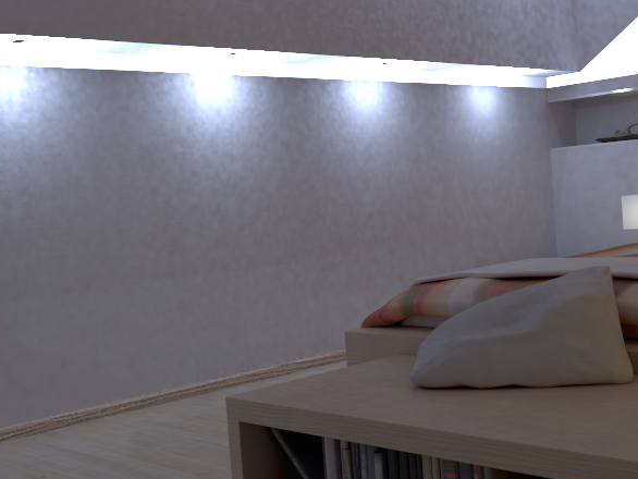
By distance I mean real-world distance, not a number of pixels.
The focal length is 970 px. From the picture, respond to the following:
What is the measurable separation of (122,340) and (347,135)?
5.07 feet

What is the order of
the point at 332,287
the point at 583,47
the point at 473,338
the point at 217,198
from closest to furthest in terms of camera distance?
the point at 473,338
the point at 217,198
the point at 332,287
the point at 583,47

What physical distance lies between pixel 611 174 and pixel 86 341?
329 centimetres

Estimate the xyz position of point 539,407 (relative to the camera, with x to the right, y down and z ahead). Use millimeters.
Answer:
(445, 340, 1977)

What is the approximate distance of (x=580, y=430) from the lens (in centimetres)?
178

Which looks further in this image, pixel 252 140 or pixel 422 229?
pixel 422 229

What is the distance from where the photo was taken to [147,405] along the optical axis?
3716 mm

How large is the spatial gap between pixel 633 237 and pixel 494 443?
4.02m

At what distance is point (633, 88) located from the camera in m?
5.42

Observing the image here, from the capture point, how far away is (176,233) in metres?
3.86

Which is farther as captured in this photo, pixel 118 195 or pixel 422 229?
pixel 422 229

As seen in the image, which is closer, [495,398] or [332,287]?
[495,398]

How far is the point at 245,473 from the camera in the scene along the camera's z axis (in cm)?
228

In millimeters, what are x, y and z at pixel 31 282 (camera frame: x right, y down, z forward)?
(-1029, 154, 3402)

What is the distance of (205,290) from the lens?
3955mm

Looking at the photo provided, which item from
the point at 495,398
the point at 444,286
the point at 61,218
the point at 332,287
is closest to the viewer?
the point at 495,398

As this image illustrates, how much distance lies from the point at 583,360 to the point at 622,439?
1.53 ft

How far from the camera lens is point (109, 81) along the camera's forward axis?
365 cm

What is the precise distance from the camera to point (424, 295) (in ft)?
9.18

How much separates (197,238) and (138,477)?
4.49 feet

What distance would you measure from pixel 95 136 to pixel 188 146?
441 mm

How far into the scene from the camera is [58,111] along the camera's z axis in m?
3.49

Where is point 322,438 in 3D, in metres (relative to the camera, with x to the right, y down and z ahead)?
(0.01, 0.45, 2.18)
